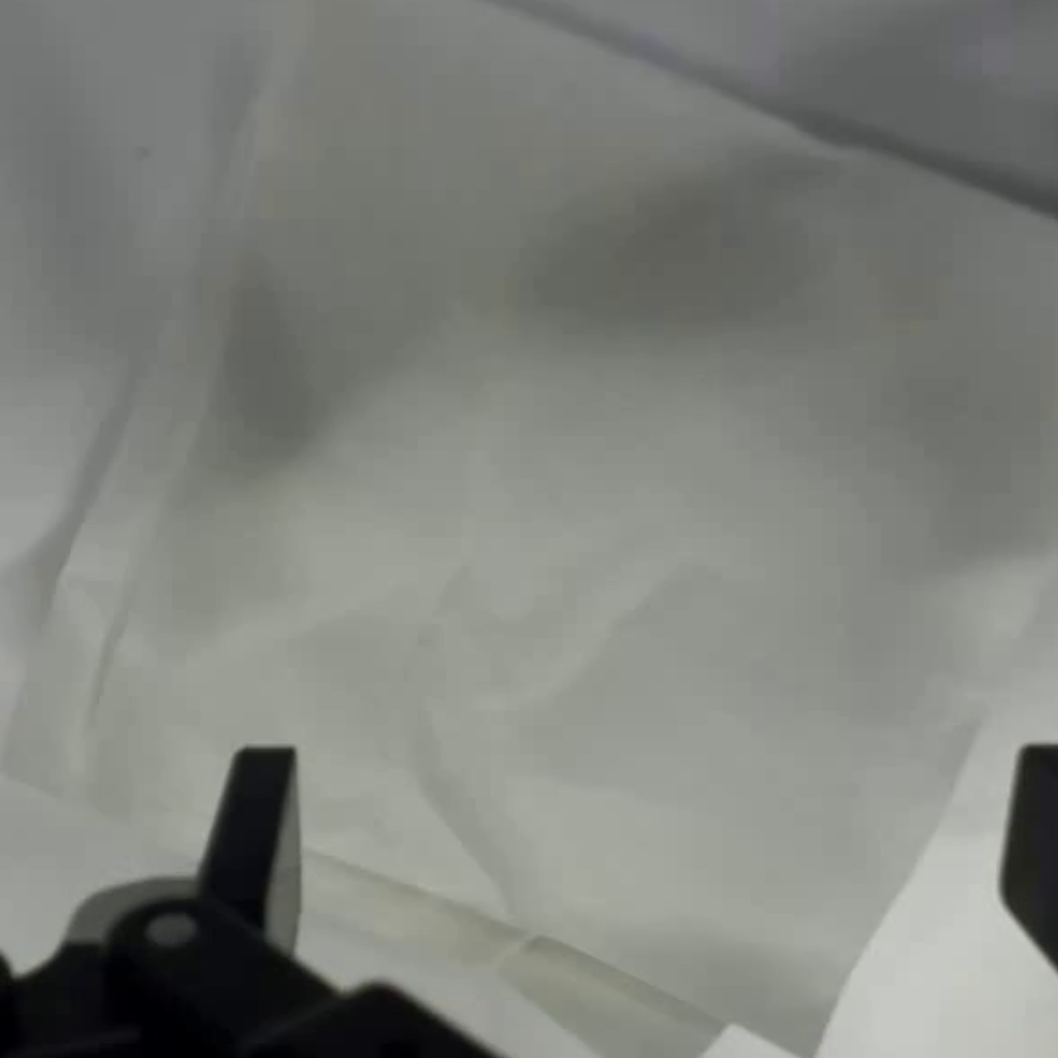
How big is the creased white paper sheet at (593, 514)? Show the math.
True size: about 13.3 cm
Edges: (414, 940), (761, 115)
Size in pixels = sqrt((761 - 414)^2 + (940 - 115)^2) = 895 px
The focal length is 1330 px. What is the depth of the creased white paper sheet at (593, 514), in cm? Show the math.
Depth = focal length * true size / size in pixels = 1330 * 13.3 / 895 = 19.8 cm
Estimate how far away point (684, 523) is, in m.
0.19
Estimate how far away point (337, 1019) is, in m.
0.10
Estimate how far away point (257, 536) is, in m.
0.20
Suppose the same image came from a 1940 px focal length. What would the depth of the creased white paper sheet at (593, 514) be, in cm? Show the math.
Depth = focal length * true size / size in pixels = 1940 * 13.3 / 895 = 28.8 cm
